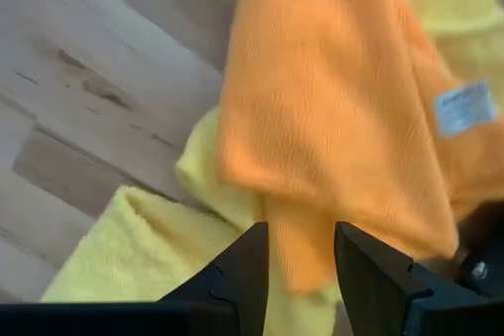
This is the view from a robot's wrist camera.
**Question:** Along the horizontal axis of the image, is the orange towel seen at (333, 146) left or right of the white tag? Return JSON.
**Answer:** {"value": "left"}

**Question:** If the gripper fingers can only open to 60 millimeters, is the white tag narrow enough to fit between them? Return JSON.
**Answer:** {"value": true}

